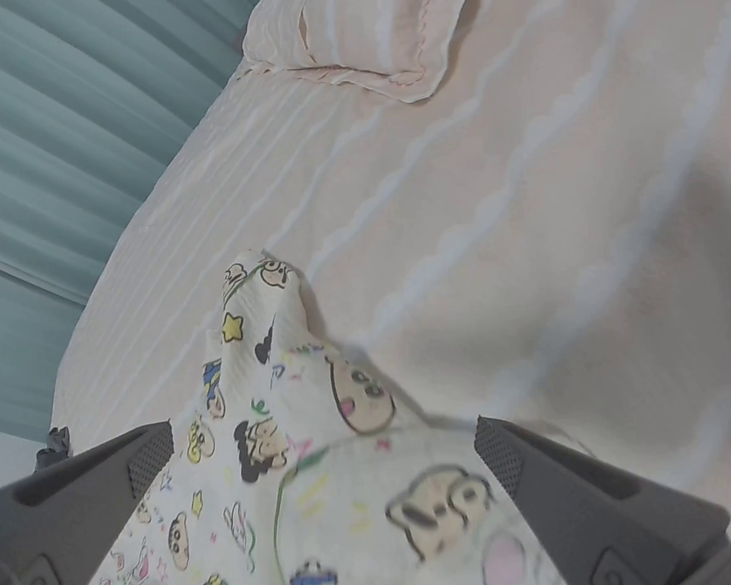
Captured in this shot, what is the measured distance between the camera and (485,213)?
0.587 feet

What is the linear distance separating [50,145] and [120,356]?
1081 mm

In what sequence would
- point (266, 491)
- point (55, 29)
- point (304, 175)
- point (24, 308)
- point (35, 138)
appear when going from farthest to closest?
point (24, 308)
point (35, 138)
point (55, 29)
point (304, 175)
point (266, 491)

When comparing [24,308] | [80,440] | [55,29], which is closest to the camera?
[80,440]

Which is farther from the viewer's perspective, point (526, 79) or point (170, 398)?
point (170, 398)

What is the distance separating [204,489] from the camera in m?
0.220

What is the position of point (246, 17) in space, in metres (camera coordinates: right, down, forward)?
(-0.451, -1.127, 0.986)

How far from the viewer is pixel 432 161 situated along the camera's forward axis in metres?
0.216

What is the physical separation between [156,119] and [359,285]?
132.4 centimetres

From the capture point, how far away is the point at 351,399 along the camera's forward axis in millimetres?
159

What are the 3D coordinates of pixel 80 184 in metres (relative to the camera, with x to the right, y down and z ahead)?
(-1.165, -0.435, 0.968)

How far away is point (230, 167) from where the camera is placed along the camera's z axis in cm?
45.9

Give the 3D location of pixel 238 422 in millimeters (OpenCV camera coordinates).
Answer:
(-89, 95, 212)

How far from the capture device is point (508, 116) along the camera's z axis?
189mm

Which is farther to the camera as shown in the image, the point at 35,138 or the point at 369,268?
the point at 35,138

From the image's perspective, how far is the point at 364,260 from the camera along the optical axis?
0.723 feet

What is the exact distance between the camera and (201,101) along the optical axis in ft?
3.505

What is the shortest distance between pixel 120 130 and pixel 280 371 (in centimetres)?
136.7

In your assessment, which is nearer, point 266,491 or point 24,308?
point 266,491

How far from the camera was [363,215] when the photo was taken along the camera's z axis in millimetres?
235

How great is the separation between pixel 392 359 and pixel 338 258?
0.290ft

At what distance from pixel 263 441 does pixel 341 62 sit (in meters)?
0.380

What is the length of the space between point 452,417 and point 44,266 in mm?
1755
